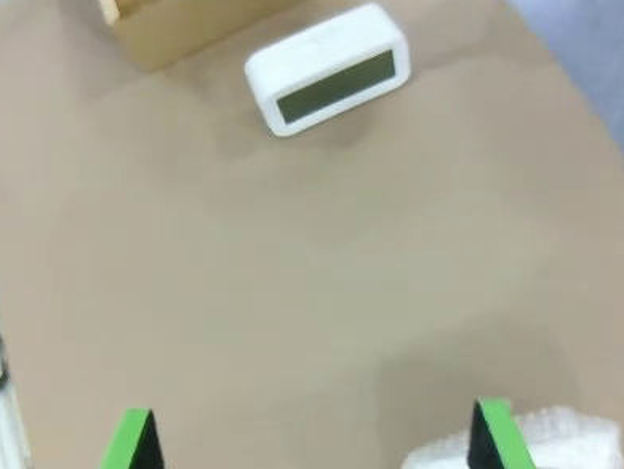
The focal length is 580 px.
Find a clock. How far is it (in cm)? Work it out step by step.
Position in the image: (340, 64)
Edges: (256, 100), (404, 35)
Apparent size = √((404 - 256)² + (100 - 35)²) = 162 px
Actual size ≈ 13.4 cm
Distance = focal length × actual size / apparent size = 580 × 13.4 / 162 = 48.0 cm
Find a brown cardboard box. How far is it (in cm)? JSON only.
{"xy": [162, 26], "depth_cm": 53.5}
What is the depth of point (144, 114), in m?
0.569
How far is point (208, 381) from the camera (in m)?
0.467
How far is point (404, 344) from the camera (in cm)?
44.6
